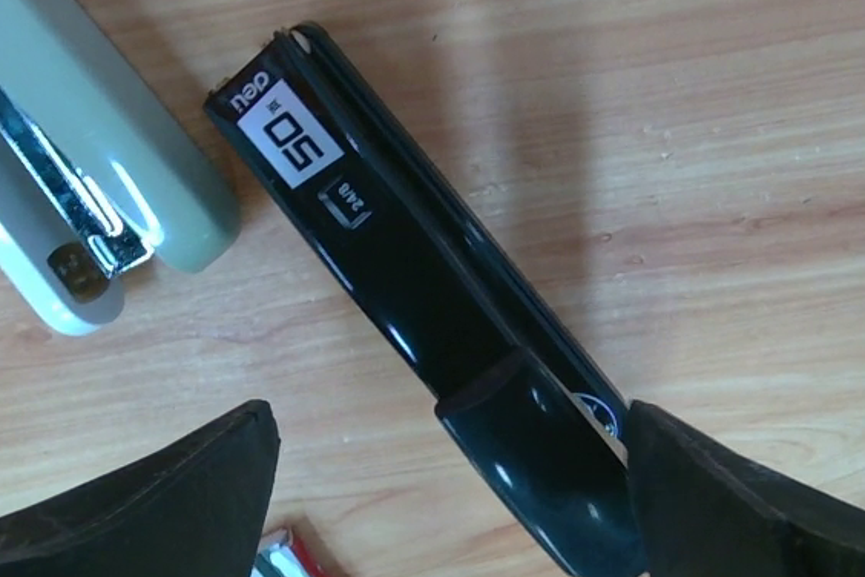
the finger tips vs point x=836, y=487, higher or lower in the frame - higher
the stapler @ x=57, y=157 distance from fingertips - 102 mm
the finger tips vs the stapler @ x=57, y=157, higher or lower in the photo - lower
